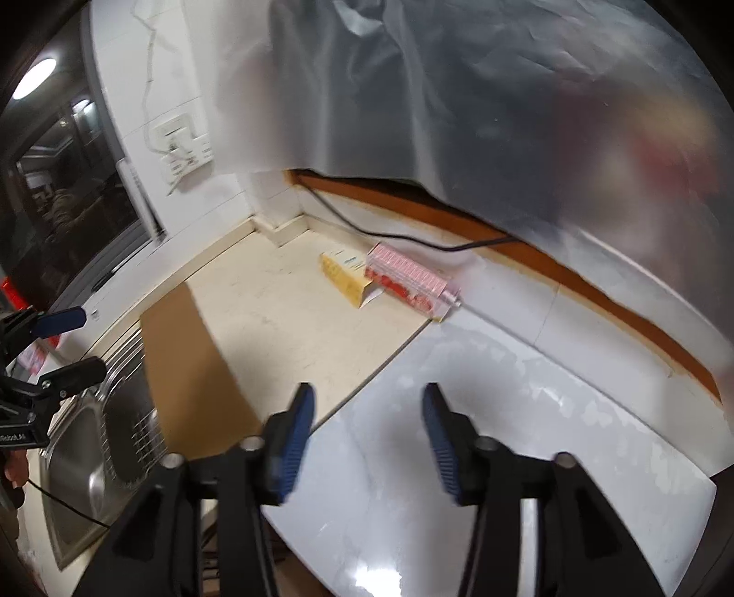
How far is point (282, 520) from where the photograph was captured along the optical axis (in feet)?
0.819

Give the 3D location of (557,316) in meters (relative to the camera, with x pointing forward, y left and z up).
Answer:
(0.282, -0.228, -0.001)

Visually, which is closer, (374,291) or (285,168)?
(285,168)

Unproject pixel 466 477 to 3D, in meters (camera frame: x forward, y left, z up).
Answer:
(0.065, -0.027, -0.045)

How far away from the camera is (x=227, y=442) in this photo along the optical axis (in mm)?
314

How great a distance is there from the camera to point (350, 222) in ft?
1.585

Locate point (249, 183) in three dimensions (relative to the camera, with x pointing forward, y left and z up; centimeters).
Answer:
(56.3, 27.4, 30.6)

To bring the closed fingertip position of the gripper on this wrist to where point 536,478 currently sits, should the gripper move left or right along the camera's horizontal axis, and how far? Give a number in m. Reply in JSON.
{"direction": "right", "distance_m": 0.047}

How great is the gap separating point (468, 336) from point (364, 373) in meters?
0.151

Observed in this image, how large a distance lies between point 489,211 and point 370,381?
0.247 meters

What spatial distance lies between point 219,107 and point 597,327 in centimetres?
63.6

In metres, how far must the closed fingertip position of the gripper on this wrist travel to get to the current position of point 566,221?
0.202

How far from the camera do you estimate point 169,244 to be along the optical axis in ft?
1.823

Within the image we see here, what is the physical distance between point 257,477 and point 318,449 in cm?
26.8

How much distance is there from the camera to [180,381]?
39.4 cm

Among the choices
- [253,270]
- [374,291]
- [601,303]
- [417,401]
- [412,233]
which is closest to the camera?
[601,303]

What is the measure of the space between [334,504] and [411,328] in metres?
0.257

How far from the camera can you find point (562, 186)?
16.4cm

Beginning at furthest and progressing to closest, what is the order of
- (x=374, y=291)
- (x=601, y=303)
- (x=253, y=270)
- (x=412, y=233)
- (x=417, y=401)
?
1. (x=253, y=270)
2. (x=374, y=291)
3. (x=412, y=233)
4. (x=417, y=401)
5. (x=601, y=303)

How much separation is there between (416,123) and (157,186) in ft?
1.946

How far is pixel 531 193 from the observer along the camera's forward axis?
188 millimetres

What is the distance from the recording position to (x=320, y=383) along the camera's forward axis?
0.365 meters

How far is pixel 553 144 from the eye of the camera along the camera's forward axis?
0.147 metres

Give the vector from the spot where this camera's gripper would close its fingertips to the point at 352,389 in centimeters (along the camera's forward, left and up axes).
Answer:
(22.2, 2.1, -5.8)

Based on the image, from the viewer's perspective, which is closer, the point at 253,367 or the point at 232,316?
the point at 253,367

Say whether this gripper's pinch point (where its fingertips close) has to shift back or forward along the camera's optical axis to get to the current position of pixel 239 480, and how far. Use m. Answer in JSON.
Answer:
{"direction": "back", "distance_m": 0.071}

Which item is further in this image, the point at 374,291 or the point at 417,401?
the point at 374,291
